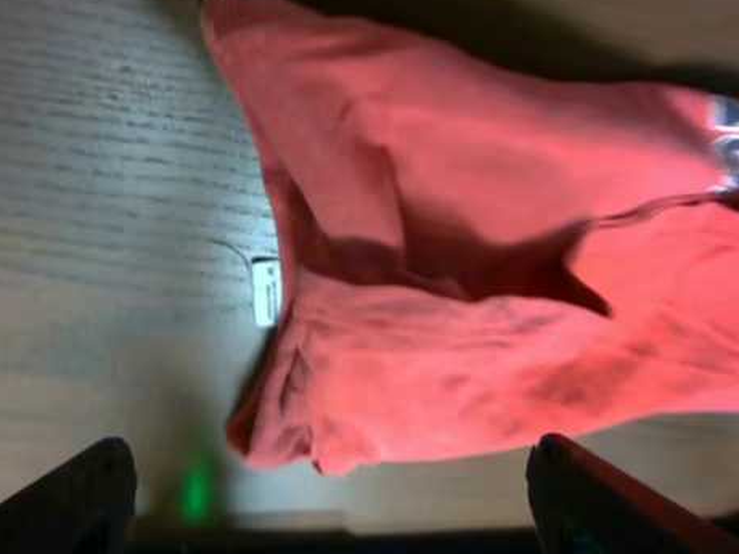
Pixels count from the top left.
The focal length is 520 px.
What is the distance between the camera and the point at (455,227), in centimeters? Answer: 16.9 cm
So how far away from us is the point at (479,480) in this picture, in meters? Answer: 0.321 m
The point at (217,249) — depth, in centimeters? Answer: 18.0 cm
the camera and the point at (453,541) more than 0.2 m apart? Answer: yes
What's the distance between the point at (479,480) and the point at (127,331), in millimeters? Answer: 228 mm
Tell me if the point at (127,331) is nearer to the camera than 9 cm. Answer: no
